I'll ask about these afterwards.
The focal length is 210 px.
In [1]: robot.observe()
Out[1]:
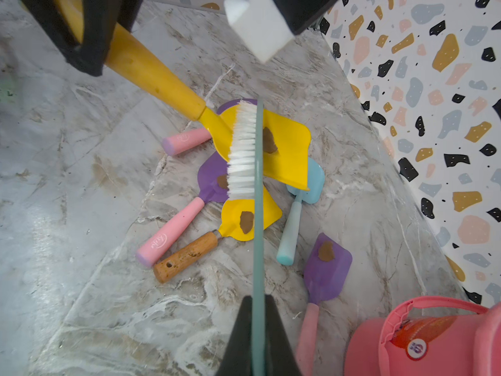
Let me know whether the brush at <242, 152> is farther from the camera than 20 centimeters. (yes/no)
no

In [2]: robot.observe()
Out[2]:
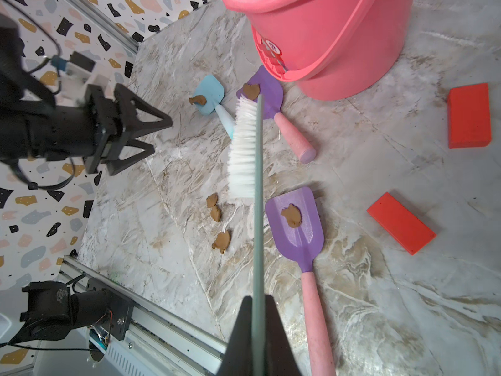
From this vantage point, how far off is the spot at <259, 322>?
7.3 centimeters

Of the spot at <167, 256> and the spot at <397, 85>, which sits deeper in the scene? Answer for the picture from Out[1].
the spot at <397, 85>

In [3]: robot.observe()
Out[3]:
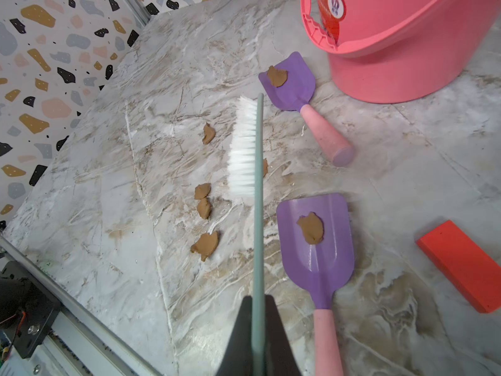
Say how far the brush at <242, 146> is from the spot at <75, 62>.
76.6 centimeters

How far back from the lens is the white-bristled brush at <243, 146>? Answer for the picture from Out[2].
12.3 centimeters

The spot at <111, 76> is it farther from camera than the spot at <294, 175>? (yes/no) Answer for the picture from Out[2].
yes

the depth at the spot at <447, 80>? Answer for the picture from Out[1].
43.2 centimeters

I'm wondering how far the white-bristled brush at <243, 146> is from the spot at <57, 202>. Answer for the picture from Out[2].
80.1 centimeters

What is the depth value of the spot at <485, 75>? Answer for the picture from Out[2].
21.9 centimeters

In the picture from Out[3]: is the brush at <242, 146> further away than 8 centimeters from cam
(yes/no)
yes

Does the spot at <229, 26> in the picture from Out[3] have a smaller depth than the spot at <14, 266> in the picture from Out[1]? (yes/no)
no

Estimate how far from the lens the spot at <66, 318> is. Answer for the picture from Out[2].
41.2 centimeters

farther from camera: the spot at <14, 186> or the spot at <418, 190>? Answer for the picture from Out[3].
the spot at <14, 186>

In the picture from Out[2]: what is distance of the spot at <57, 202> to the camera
66.8 centimeters

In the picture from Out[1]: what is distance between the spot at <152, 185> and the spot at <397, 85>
60.0 centimeters

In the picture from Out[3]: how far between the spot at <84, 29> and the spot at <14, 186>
44.5 centimeters

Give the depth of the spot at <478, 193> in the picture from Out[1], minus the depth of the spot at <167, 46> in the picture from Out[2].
-22.7 centimeters

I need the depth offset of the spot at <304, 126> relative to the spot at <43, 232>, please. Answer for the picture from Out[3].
-14.1 centimeters

